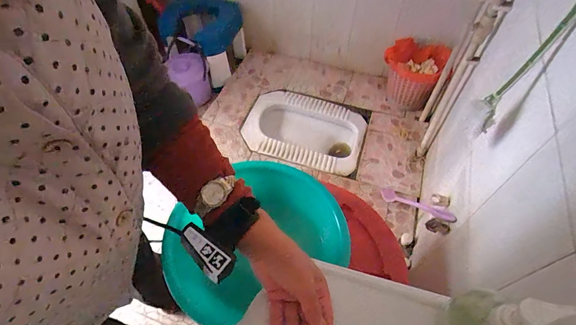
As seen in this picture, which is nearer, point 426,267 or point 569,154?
point 569,154

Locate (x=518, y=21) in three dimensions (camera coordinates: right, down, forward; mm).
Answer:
(625, -383, 874)

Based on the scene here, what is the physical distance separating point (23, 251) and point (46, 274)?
0.94 inches

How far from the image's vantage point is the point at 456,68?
1432 millimetres

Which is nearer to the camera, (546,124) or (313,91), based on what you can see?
(546,124)

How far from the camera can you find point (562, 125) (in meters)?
0.481

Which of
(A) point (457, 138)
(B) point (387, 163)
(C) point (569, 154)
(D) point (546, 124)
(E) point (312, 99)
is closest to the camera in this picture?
(C) point (569, 154)

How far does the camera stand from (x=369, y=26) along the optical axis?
1.761 meters

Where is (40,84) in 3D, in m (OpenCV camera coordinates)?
(-0.113, -0.036, 0.147)

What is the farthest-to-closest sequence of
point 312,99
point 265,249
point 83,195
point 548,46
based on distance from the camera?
point 312,99 → point 548,46 → point 265,249 → point 83,195

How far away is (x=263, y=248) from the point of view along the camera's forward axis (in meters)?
0.374

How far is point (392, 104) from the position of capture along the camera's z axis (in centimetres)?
172.7

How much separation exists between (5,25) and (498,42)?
120.6 cm

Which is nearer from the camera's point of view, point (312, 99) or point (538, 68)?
point (538, 68)

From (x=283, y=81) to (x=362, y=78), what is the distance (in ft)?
1.473

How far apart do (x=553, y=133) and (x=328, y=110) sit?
1.293 metres

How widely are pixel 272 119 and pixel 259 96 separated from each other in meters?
0.139

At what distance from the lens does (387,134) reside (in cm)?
160.8

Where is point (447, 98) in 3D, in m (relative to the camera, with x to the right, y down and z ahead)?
(0.692, -0.278, 1.399)

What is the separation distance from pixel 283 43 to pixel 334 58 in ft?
1.051

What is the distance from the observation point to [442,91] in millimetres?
1500

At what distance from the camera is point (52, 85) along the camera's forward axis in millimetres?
154

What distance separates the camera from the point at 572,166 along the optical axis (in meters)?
0.477
